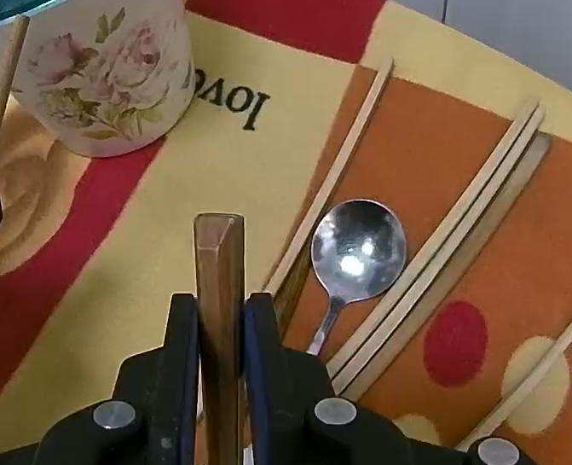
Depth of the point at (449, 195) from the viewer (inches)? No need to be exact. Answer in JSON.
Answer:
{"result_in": 9}
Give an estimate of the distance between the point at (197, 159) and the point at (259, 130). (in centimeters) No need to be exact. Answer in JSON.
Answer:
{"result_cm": 4}
